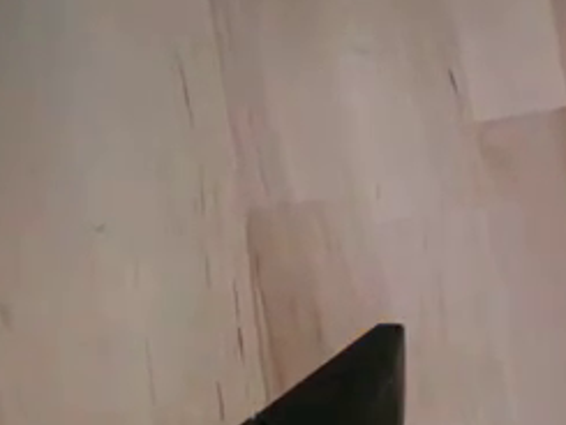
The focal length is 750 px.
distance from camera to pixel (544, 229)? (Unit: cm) 27.8 cm
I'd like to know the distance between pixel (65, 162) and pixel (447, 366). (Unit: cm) 15.8 cm
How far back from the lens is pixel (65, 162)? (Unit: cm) 29.5 cm
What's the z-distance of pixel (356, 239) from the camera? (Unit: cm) 28.3 cm
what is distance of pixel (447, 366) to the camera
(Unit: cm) 27.3 cm
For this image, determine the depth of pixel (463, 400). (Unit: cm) 27.0 cm
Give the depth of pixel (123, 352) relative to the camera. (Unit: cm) 28.2 cm
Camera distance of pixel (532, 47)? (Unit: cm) 28.9 cm
